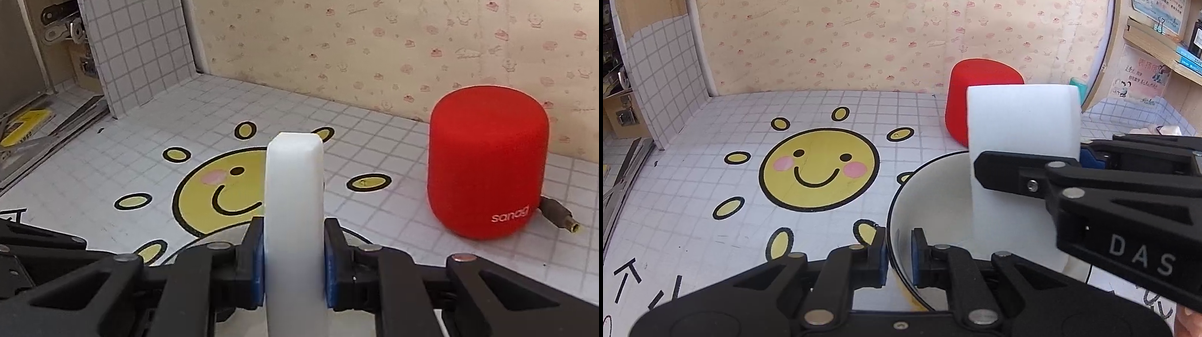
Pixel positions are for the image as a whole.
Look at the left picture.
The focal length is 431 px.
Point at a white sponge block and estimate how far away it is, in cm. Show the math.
Position in the image: (294, 199)
Opposite edges: (264, 240), (323, 237)
Size in pixels = √((323 − 264)² + (240 − 237)²) = 59 px
Physical size ≈ 1.5 cm
Distance from the camera = focal length × physical size / size in pixels = 431 × 1.5 / 59 = 11.0 cm
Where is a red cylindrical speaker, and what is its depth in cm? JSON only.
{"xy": [489, 162], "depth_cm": 22.3}
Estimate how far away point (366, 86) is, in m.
0.421
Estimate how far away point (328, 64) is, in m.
0.440
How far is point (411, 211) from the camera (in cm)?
29.3
